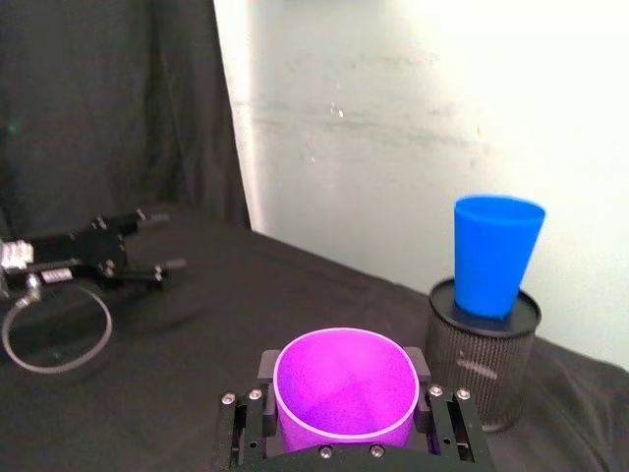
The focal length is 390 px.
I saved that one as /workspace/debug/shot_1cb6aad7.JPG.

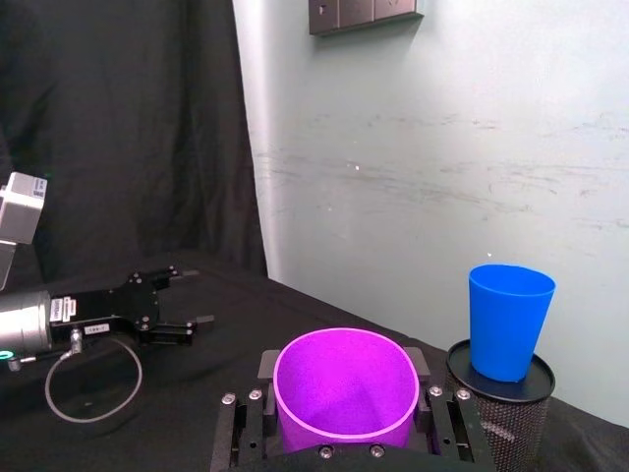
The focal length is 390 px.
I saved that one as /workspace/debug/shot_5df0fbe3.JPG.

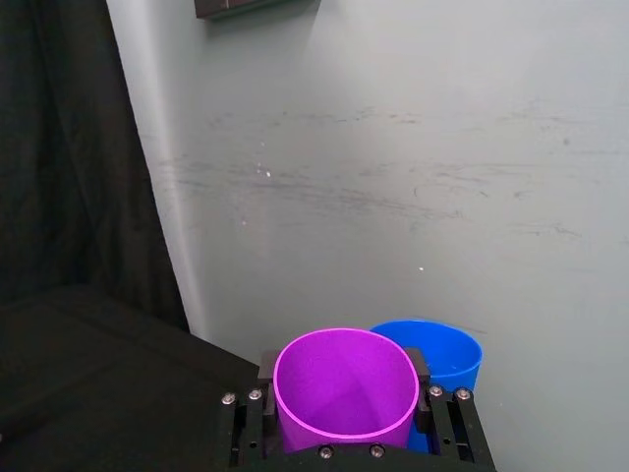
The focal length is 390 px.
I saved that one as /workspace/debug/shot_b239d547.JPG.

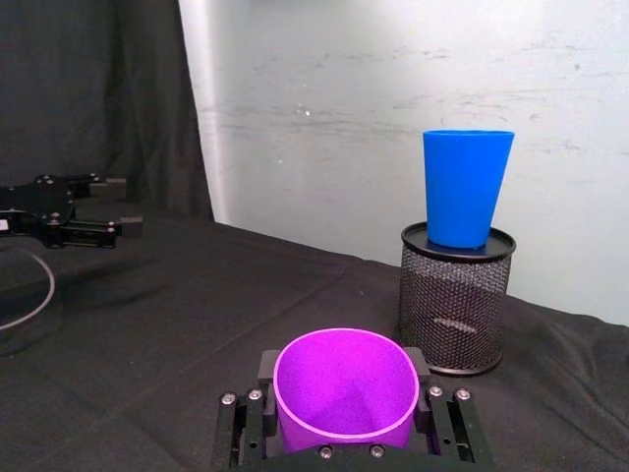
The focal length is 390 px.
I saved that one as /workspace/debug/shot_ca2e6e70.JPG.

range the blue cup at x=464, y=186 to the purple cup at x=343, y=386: 16.6 cm
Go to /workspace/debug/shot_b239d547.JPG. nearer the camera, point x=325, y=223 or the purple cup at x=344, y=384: The purple cup at x=344, y=384
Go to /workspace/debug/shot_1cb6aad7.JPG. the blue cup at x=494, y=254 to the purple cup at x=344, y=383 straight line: 16.1 cm
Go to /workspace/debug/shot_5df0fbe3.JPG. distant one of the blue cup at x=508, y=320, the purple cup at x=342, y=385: The blue cup
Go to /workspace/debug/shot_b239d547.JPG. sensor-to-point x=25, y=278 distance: 73.0 cm
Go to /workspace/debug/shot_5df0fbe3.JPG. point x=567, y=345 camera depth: 68.0 cm
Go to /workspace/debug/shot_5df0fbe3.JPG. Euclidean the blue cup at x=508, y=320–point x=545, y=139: 46.8 cm
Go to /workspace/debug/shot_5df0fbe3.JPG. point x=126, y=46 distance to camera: 78.3 cm
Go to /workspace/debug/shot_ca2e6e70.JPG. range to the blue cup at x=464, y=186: 26.4 cm
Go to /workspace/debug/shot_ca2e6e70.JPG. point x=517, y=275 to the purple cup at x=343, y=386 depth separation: 52.0 cm
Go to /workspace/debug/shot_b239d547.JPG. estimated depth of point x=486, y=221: 55.7 cm
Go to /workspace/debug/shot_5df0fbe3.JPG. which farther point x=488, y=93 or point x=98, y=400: Point x=488, y=93
